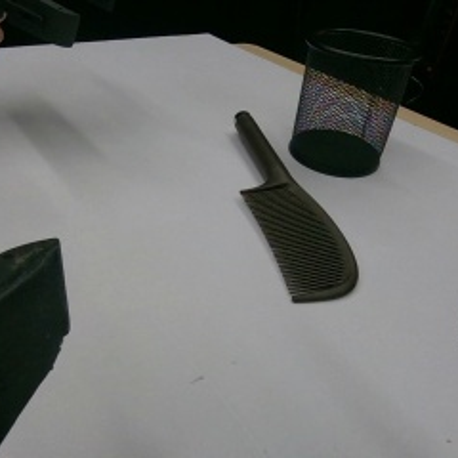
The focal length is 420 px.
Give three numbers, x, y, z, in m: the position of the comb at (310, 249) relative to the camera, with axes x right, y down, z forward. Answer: (0.050, 0.013, 0.260)
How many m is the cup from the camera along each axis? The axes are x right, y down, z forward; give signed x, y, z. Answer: (0.093, -0.118, 0.292)
